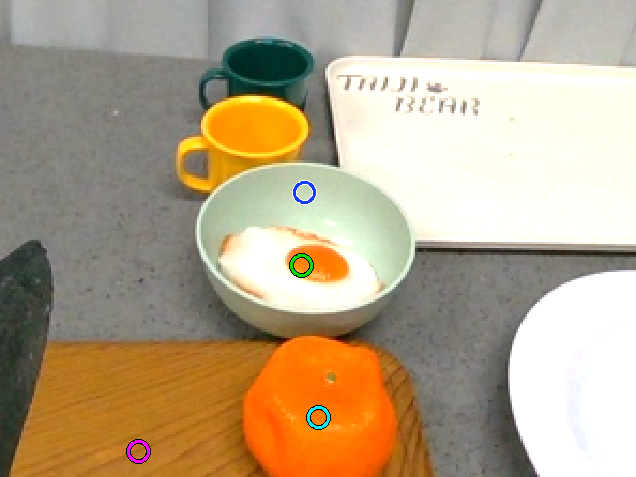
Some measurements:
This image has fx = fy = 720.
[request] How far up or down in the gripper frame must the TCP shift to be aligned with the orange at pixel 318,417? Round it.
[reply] Down by 20 centimeters
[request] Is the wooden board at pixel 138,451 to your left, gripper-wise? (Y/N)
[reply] Y
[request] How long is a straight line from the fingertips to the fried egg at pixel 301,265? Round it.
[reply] 36 centimeters
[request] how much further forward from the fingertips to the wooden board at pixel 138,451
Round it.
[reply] 15 centimeters
